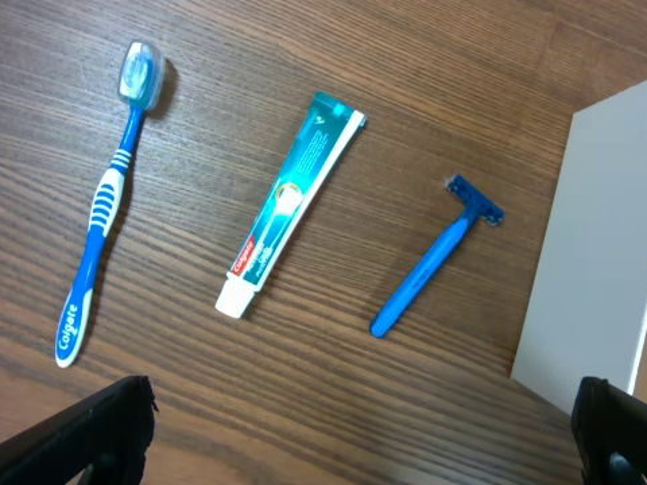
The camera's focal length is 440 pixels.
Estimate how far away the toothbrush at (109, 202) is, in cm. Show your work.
Real size ≈ 18.4 cm
Opposite edges: (70, 365), (149, 43)
Apparent size = √((149 − 70)² + (365 − 43)²) = 332 px
Distance from the camera = focal length × real size / apparent size = 440 × 18.4 / 332 = 24.4 cm
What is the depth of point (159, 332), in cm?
25.7
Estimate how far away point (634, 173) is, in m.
0.219
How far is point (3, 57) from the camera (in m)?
0.244
